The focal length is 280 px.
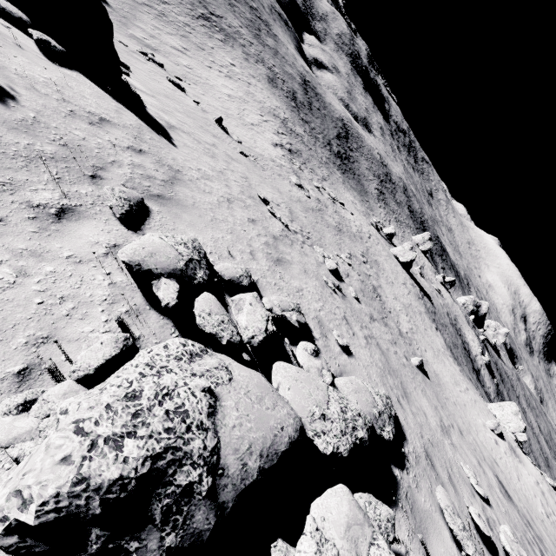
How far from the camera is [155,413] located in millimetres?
2680

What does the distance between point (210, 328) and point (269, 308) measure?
5.79ft

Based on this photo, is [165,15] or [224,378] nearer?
[224,378]

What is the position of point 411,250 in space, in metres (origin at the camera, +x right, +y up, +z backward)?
(16.08, 3.30, -33.53)

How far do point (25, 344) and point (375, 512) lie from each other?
4822mm

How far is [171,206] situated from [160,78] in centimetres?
1656

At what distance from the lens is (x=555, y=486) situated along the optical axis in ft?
104

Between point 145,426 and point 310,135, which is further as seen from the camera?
point 310,135

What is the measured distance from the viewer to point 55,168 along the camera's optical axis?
5.11m

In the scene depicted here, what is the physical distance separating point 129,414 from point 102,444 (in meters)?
0.31

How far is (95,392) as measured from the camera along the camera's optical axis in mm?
2682

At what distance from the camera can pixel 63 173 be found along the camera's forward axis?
518 centimetres

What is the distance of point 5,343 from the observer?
2.92 m

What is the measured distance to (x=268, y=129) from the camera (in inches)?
1227

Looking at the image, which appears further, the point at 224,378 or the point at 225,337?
the point at 225,337

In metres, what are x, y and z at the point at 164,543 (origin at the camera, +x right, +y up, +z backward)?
(-0.93, -2.17, -2.27)

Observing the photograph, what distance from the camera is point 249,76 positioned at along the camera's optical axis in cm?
3938

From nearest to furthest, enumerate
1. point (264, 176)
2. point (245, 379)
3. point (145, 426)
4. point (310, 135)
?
point (145, 426), point (245, 379), point (264, 176), point (310, 135)

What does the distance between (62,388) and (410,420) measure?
316 inches

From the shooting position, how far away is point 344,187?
4947cm

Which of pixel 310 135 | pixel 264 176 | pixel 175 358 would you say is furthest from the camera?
pixel 310 135

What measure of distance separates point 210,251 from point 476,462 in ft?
37.5

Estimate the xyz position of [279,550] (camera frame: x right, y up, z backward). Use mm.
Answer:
(14, -2880, -2939)
